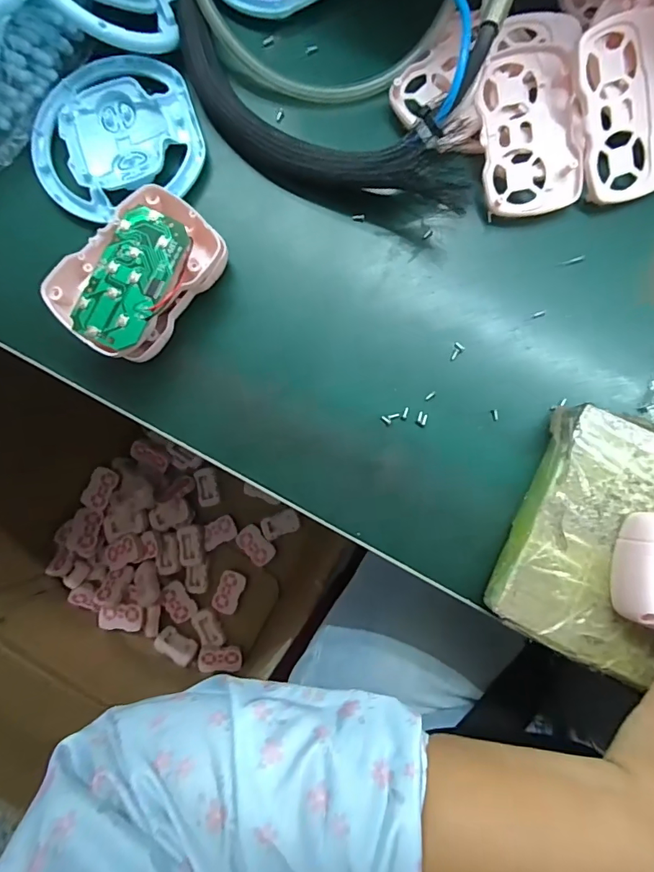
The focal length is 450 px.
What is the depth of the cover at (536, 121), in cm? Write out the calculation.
Endpoints: (523, 47), (536, 216)
Actual size ≈ 9.7 cm
Size in the image = sqrt((536 - 523)^2 + (216 - 47)^2) = 169 px
Depth = focal length * actual size / size in the image = 450 * 9.7 / 169 = 25.8 cm
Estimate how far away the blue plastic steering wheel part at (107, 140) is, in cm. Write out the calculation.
Endpoints: (30, 140), (204, 140)
Actual size ≈ 10.6 cm
Size in the image = 204 - 30 = 174 px
Depth = focal length * actual size / size in the image = 450 * 10.6 / 174 = 27.4 cm
